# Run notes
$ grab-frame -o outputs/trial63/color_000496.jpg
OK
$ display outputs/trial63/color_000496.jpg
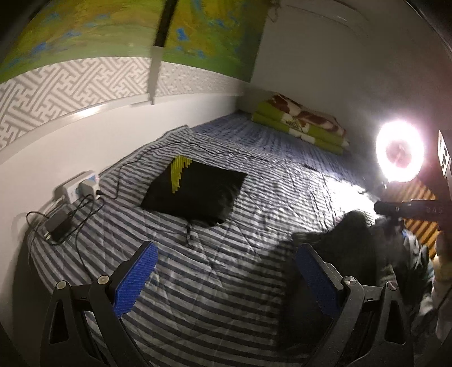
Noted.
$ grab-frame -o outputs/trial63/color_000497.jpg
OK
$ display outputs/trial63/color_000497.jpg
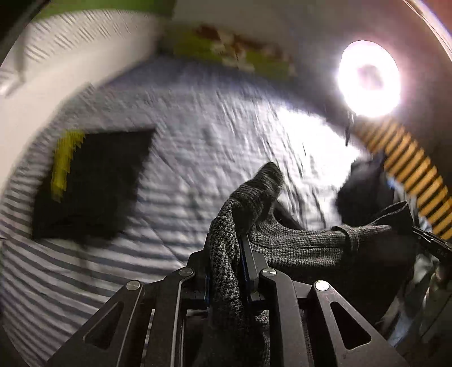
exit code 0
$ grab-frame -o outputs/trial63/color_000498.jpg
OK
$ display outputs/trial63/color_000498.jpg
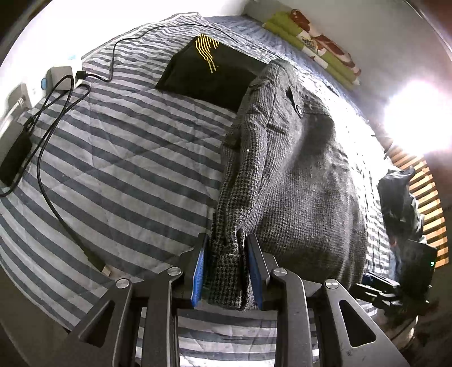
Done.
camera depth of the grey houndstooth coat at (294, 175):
8 inches
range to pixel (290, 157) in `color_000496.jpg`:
36 inches
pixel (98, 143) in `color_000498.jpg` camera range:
7 inches
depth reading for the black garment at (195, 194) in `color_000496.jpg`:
18 inches
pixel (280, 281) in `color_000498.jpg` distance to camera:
3 inches
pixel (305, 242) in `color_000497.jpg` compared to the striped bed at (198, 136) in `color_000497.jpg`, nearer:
Pixel (305, 242) in `color_000497.jpg`
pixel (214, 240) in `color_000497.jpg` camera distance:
4 inches
